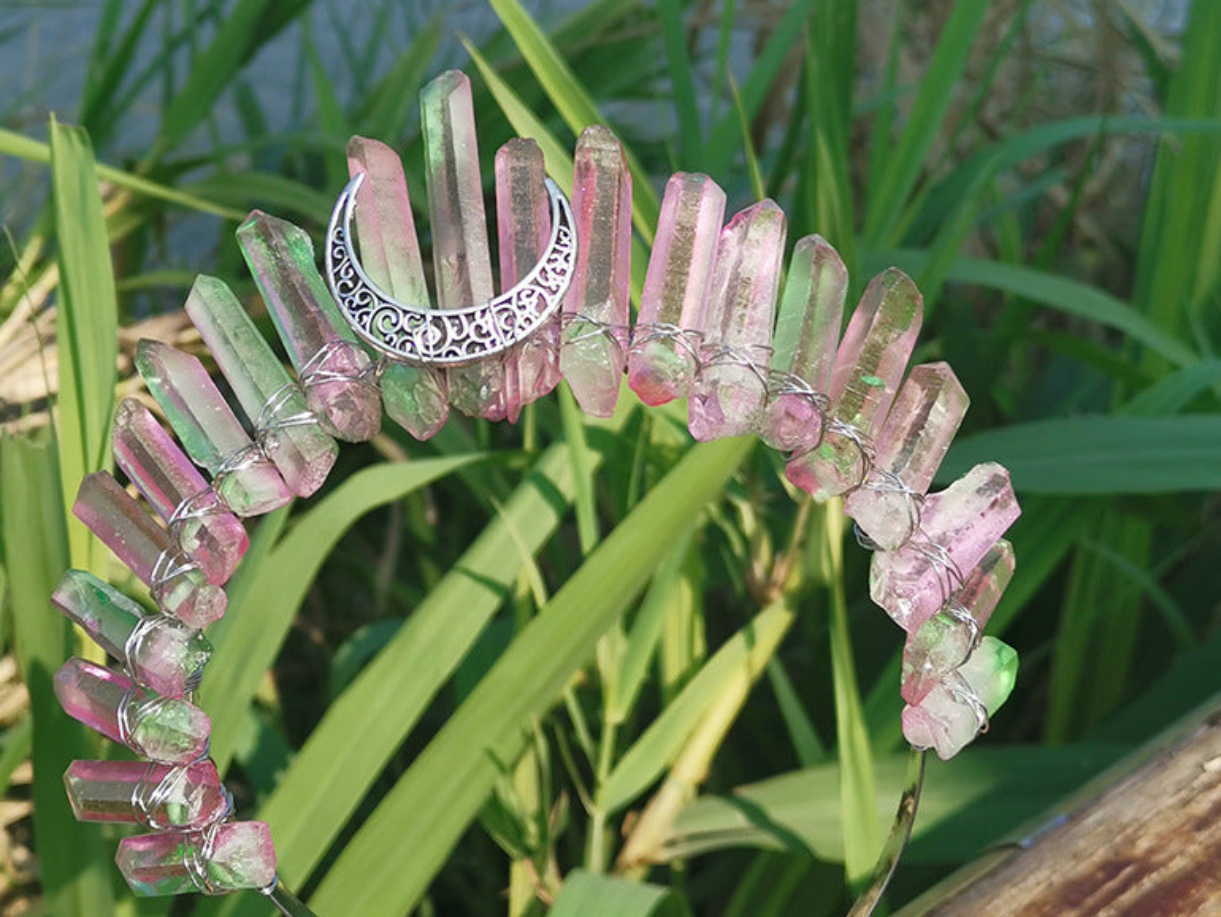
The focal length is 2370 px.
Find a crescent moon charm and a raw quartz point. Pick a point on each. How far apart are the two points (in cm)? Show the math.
Crescent moon charm: at (447, 324), depth: about 41.2 cm
Raw quartz point: at (459, 229), depth: about 41.8 cm
Difference across the image: about 1.8 cm
Depth difference = 41.8 - 41.2 = 0.6 cm
Total distance = sqrt(difference across the image^2 + depth difference^2) = sqrt(1.8^2 + 0.6^2) = 1.9 cm
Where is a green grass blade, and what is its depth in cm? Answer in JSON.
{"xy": [424, 816], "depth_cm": 48.1}
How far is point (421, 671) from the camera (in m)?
0.499
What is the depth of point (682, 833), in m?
0.545
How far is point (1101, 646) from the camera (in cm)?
64.3
